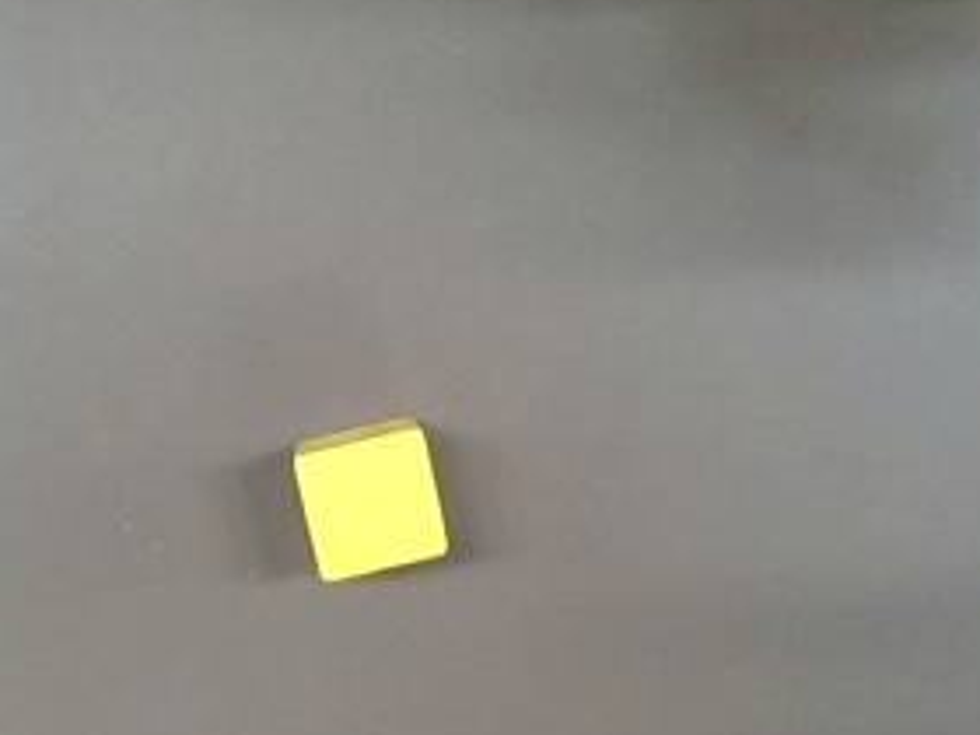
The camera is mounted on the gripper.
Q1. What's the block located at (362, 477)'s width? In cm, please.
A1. about 4.9 cm

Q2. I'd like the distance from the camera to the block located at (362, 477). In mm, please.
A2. about 505 mm

